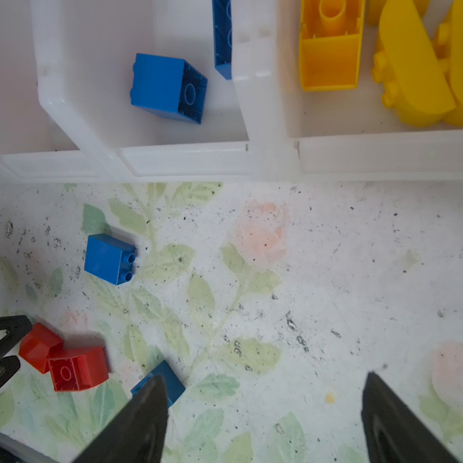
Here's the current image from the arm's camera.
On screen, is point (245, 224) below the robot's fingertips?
No
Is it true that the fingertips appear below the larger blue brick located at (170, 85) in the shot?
Yes
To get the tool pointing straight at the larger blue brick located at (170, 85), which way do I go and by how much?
Left: 6.6 cm / up: 8.6 cm
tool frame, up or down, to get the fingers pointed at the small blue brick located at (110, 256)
Down
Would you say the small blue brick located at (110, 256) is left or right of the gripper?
Left
